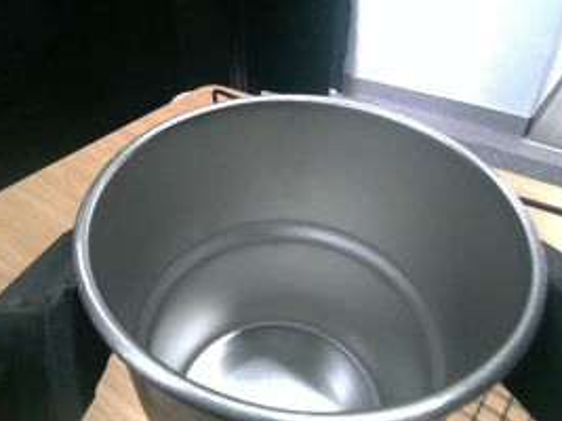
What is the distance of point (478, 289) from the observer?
0.291 feet

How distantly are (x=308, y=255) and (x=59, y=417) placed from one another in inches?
2.97

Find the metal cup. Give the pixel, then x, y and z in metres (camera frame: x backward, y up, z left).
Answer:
(306, 283), at (-0.130, -0.021, -0.007)

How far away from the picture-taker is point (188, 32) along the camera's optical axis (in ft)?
4.94

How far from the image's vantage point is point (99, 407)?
28.4 cm

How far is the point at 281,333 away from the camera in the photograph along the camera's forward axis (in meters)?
0.13

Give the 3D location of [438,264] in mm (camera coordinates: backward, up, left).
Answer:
(-100, -12, -34)

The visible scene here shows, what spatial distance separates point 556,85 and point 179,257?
221.7cm

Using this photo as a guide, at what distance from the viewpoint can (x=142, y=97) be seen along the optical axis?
1.47 m

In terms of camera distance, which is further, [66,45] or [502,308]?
[66,45]

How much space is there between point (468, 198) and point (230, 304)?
0.07 m

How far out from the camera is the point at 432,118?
195.3 centimetres

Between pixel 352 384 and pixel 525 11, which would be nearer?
pixel 352 384

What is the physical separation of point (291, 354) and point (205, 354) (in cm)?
2.4

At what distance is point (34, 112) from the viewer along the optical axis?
3.899 feet

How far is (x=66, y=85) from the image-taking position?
1.24 meters

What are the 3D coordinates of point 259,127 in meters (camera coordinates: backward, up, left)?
(-0.105, 0.019, 0.005)

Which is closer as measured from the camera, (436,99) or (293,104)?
(293,104)
